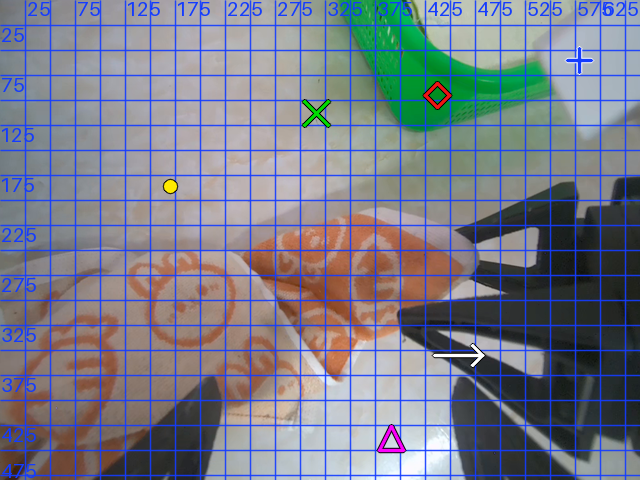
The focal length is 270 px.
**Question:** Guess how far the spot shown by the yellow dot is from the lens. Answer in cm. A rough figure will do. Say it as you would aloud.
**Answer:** Twenty-three centimetres

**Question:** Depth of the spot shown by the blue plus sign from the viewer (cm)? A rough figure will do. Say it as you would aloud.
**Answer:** Seven centimetres

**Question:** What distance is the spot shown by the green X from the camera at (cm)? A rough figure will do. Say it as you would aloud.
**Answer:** Twenty-seven centimetres

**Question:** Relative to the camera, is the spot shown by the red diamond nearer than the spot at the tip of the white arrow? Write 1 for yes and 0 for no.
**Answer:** 0

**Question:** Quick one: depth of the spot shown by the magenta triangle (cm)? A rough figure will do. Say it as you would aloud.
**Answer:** Nineteen centimetres

